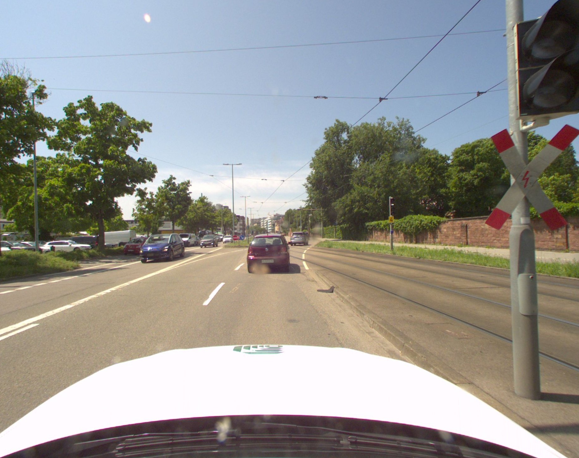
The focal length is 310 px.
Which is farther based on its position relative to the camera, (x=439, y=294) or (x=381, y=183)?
(x=381, y=183)

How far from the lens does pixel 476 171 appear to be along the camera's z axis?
69681 millimetres

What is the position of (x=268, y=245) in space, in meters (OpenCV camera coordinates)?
(-0.87, 0.59, 11.29)

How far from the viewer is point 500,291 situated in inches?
294

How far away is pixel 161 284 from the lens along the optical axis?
9.04 metres

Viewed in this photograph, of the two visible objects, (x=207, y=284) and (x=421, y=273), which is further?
(x=421, y=273)

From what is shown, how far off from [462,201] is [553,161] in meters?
18.0

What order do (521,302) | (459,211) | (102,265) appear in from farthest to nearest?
(459,211), (102,265), (521,302)

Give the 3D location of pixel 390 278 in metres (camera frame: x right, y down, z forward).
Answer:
(2.92, 1.46, 9.54)

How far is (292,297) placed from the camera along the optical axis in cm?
709

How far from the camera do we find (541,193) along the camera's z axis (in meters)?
59.6

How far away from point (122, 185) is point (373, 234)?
30.0m

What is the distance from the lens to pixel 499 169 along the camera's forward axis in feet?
229

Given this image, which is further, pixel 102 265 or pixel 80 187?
pixel 80 187

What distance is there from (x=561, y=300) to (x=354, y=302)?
3849 millimetres

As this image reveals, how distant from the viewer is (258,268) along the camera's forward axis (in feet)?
36.6

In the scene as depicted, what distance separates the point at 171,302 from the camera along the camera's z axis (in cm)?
665

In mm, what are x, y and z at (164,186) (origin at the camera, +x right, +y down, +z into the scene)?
(-19076, -6321, 44019)

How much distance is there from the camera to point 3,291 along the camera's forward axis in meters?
8.26

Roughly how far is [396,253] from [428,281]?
9.34 meters

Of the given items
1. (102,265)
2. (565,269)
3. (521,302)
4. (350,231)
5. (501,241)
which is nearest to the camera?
(521,302)

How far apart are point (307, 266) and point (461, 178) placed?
72.9 m

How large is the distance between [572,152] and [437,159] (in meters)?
23.9
